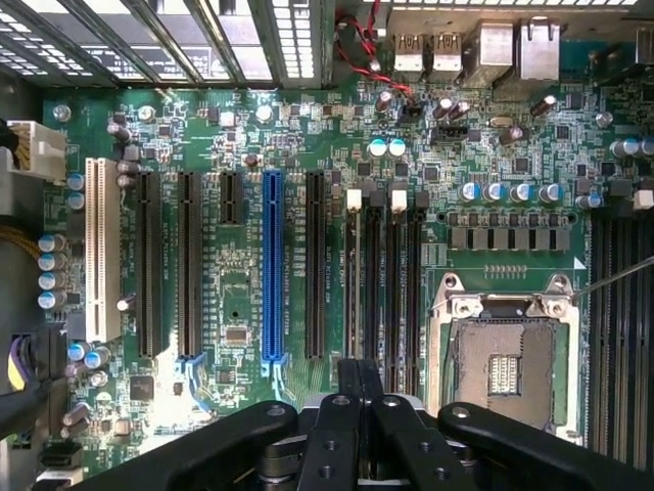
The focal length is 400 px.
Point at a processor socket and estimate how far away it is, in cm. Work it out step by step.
Location: (506, 364)
Edges: (428, 357), (579, 358)
Size in the image = √((579 - 428)² + (358 - 357)²) = 151 px
Actual size ≈ 7.8 cm
Depth = focal length × actual size / size in the image = 400 × 7.8 / 151 = 20.7 cm
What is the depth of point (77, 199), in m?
0.191
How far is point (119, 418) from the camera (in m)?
0.201
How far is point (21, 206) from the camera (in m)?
0.190
